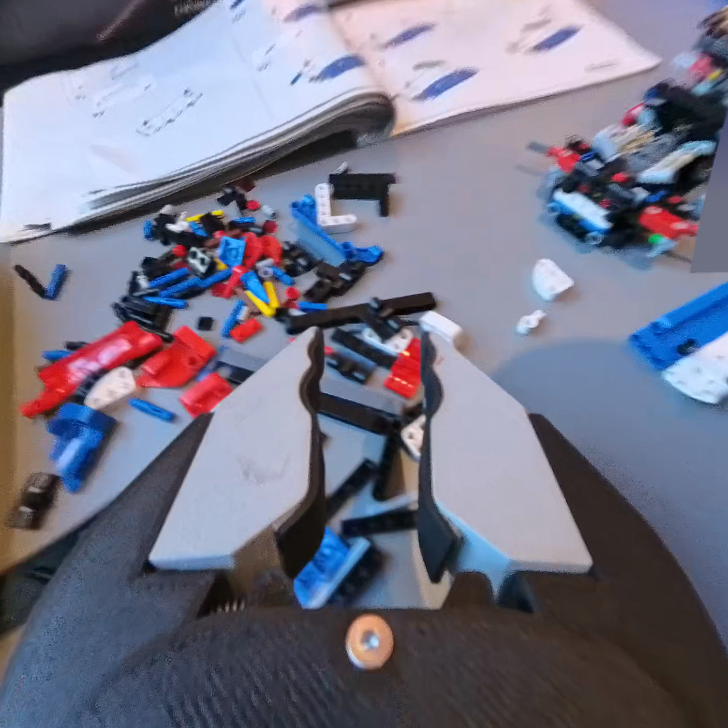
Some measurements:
Prompt: Compare the spot at pixel (39, 219) with the long black beam at (362, 310): which one is closer to the camera?
Response: long black beam at (362, 310)

Prompt: distance from camera to the spot at pixel (330, 73) (centimeters)? Leave out the unit.
Response: 27.5

Prompt: What distance separates the model at (623, 192) from the camera (centimeters)? Leave out the unit.
Response: 21.6

Prompt: Depth reading at the spot at pixel (406, 135) (centimeters)? Leave out the unit.
Response: 30.3

Prompt: Does the gap between the lens and the spot at pixel (264, 490) exceed 10 cm? Yes or no?
Response: no

